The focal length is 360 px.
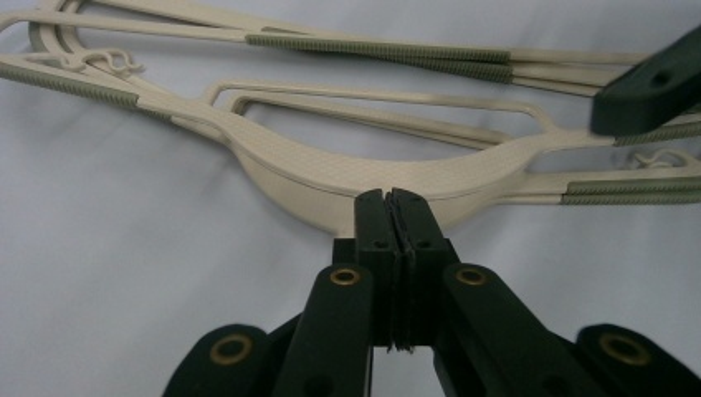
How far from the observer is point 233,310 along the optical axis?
152 mm

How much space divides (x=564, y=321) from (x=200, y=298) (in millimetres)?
158

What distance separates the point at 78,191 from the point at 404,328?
175 millimetres

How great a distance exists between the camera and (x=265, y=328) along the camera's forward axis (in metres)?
0.150

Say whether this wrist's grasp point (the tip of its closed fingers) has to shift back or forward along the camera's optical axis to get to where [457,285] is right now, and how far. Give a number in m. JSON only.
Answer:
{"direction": "back", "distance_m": 0.047}

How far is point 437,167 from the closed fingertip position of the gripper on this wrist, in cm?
2.5

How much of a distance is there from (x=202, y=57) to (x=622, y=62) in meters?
0.259

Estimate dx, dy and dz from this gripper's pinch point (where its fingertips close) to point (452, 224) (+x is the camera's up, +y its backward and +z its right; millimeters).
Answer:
(-5, -56, 38)

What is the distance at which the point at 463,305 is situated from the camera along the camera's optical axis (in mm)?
61

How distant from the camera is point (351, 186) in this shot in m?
0.104

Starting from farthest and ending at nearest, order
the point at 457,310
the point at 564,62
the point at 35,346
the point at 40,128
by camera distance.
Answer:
1. the point at 564,62
2. the point at 40,128
3. the point at 35,346
4. the point at 457,310

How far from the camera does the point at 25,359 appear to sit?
0.464 ft

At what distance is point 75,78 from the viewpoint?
17.4 cm

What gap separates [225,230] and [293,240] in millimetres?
32

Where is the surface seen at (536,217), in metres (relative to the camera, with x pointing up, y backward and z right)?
(-0.009, -0.176, 0.091)

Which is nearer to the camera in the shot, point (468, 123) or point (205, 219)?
point (205, 219)

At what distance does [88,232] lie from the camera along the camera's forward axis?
0.164m

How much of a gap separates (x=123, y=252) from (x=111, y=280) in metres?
0.013

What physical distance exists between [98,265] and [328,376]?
155 mm

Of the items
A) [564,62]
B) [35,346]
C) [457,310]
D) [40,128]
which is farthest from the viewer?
[564,62]

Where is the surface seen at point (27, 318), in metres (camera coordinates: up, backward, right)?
(-0.050, -0.148, -0.134)

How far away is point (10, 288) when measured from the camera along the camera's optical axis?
6.00 inches

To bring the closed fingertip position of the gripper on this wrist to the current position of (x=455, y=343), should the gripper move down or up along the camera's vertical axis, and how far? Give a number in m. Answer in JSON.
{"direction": "down", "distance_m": 0.020}

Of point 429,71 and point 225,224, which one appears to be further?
point 429,71

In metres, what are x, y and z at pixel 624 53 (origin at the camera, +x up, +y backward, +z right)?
(0.092, -0.227, 0.174)

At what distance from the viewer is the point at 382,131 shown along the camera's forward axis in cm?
19.5

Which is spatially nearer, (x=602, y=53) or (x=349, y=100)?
(x=349, y=100)
